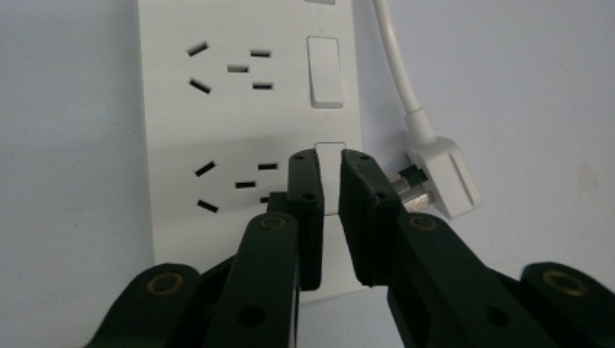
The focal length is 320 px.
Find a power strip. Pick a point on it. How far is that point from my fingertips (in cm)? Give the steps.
Where the fingertips would meet: at (335, 179), depth ≈ 11.2 cm
Power strip: at (250, 93), depth ≈ 12.0 cm
Forward = object depth − fingertip depth = 12.0 − 11.2 = 0.8 cm
Right of the fingertips ≈ -3.2 cm
Down from the fingertips ≈ -3.3 cm
Total distance = √(forward² + right² + down²) = √(0.8² + (-3.2)² + (-3.3)²) = 4.7 cm
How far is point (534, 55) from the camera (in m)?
0.202
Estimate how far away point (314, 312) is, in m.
0.152
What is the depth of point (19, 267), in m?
0.116
